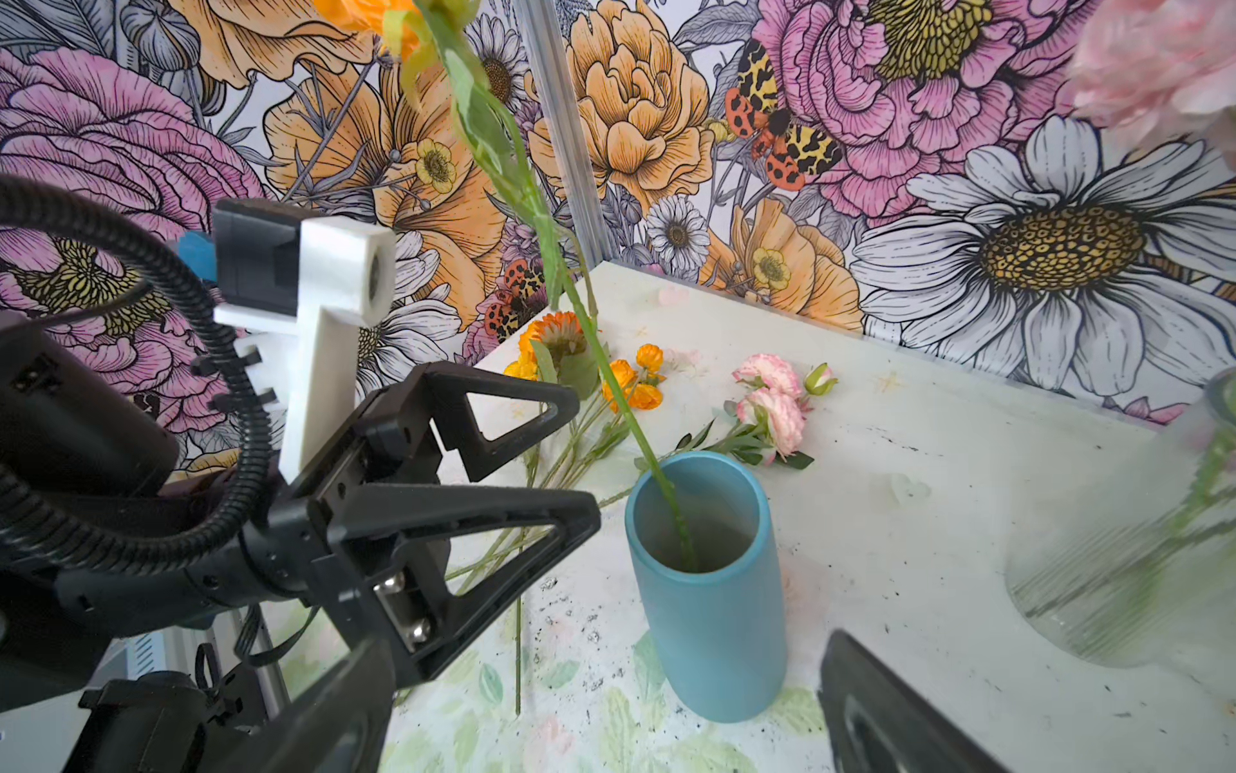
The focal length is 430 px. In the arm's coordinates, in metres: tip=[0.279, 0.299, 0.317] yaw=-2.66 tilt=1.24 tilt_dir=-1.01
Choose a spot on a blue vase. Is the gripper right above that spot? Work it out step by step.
Blue vase: at (714, 610)
Going straight down, the gripper lands: below the picture
Gap right in the picture: about 0.027 m
Gap up in the picture: about 0.049 m
Picture right, in the arm's axes = (cos(yaw), sin(yaw)) = (cos(-2.66), sin(-2.66)) = (-0.886, -0.463)
Picture up, in the arm's axes = (-sin(yaw), cos(yaw)) = (0.463, -0.886)
Move = gap right * picture right + gap up * picture up = 0.027 * (-0.886, -0.463) + 0.049 * (0.463, -0.886) = (-0.001, -0.056) m
Target = tip + move = (0.279, 0.299) + (-0.001, -0.056) = (0.278, 0.243) m
Length of the move = sqrt((-0.001)^2 + (-0.056)^2) = 0.056 m
Lined up (within 0.02 m)? 0.056 >= 0.02, so no
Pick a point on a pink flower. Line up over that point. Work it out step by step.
Pink flower: at (766, 372)
Going straight down, the gripper lands: below the picture
Gap right in the picture: about 0.128 m
Gap up in the picture: about 0.331 m
Picture right, in the arm's axes = (cos(yaw), sin(yaw)) = (cos(-2.66), sin(-2.66)) = (-0.886, -0.463)
Picture up, in the arm's axes = (-sin(yaw), cos(yaw)) = (0.463, -0.886)
Move = gap right * picture right + gap up * picture up = 0.128 * (-0.886, -0.463) + 0.331 * (0.463, -0.886) = (0.040, -0.353) m
Target = tip + move = (0.279, 0.299) + (0.040, -0.353) = (0.319, -0.054) m
Length of the move = sqrt(0.040^2 + (-0.353)^2) = 0.355 m
Lined up before moving (within 0.02 m)? 0.355 >= 0.02, so no
